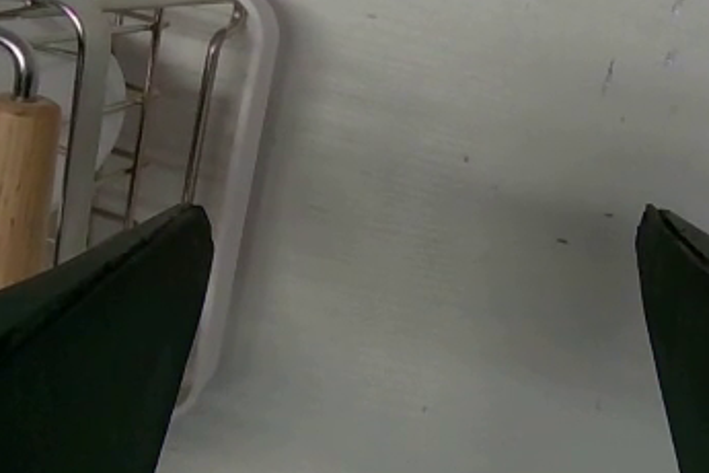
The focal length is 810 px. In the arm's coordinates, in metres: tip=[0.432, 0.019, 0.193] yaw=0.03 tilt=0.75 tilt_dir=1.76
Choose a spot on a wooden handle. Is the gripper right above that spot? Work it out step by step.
Wooden handle: at (19, 130)
Going straight down, the gripper lands at: (505, 110)
Error right in the image ≈ -0.081 m
Error up in the image ≈ 0.015 m (measured in the arm's xy plane; from this camera angle, the point appears below the landing spot)
Image right, in the arm's axes = (cos(yaw), sin(yaw)) = (cos(0.03), sin(0.03)) = (1.000, 0.030)
Image up, in the arm's axes = (-sin(yaw), cos(yaw)) = (-0.030, 1.000)
Move = error right * image right + error up * image up = -0.081 * (1.000, 0.030) + 0.015 * (-0.030, 1.000) = (-0.081, 0.013) m
New position = tip + move = (0.432, 0.019) + (-0.081, 0.013) = (0.351, 0.032) m
Distance to move = sqrt((-0.081)^2 + 0.013^2) = 0.082 m
Lined up (within 0.02 m)? 0.082 >= 0.02, so no
